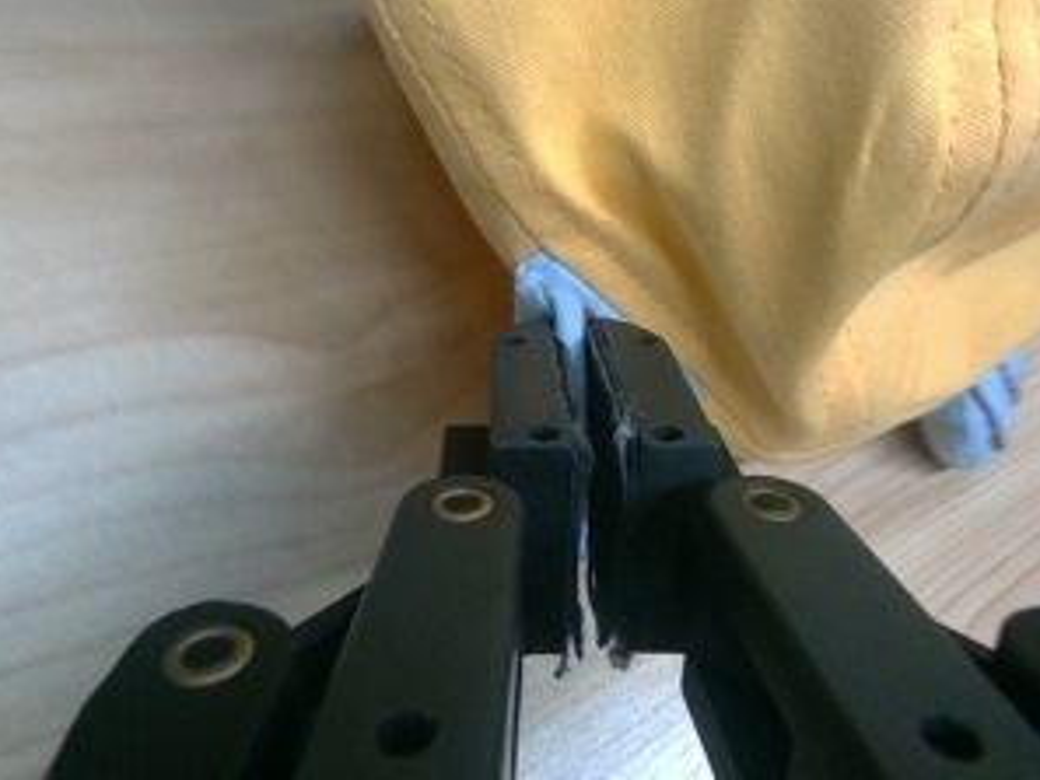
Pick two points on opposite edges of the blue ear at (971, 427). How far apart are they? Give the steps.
Actual span ≈ 2.4 cm
Opposite edges: (932, 455), (1018, 395)
Apparent span = √((1018 - 932)² + (455 - 395)²) = 105 px
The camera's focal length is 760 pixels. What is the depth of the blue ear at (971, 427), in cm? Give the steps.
Distance = focal length · actual span / apparent span = 760 · 2.4 / 105 = 17.4 cm
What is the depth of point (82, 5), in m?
0.170
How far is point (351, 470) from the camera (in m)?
0.139
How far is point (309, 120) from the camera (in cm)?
17.6
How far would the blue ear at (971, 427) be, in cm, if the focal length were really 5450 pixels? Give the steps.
Distance = focal length · actual span / apparent span = 5450 · 2.4 / 105 = 124.6 cm
